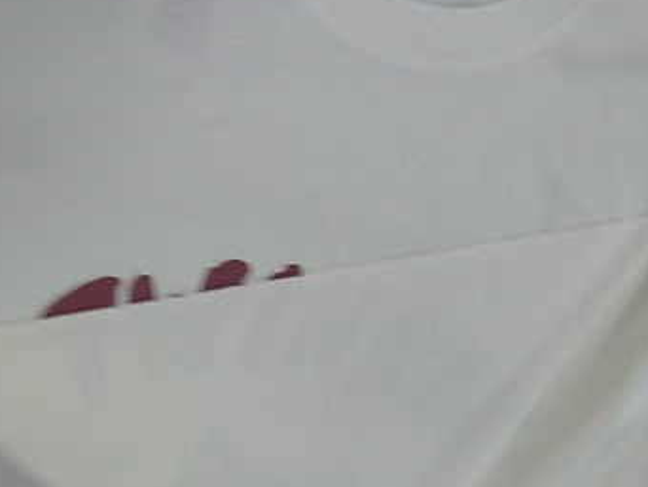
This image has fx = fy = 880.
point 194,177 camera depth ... 334 mm
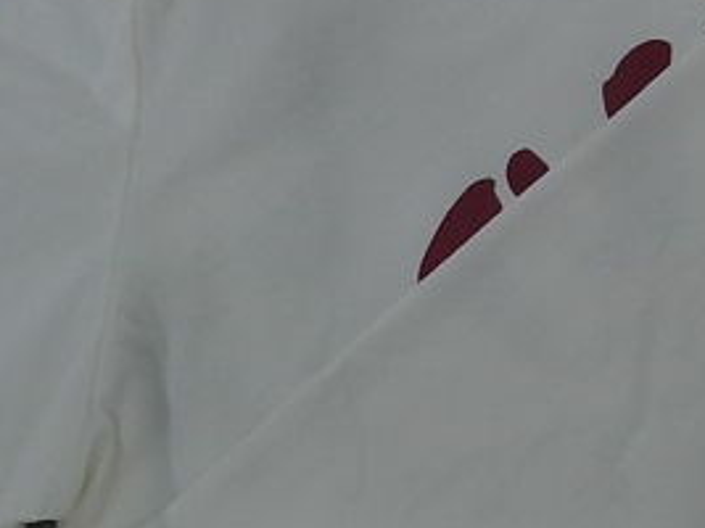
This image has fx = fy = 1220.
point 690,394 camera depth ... 267 mm
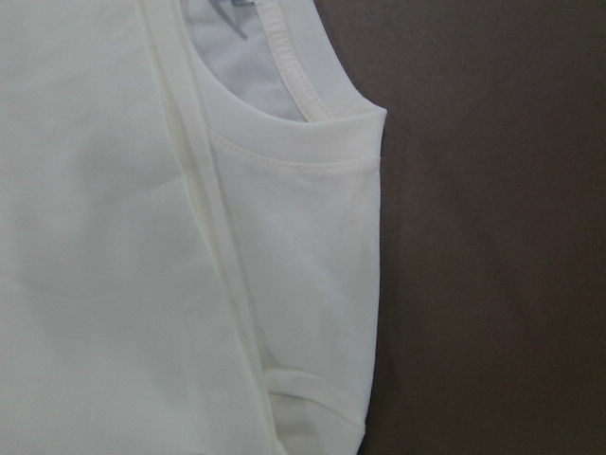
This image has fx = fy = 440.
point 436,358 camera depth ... 188 mm
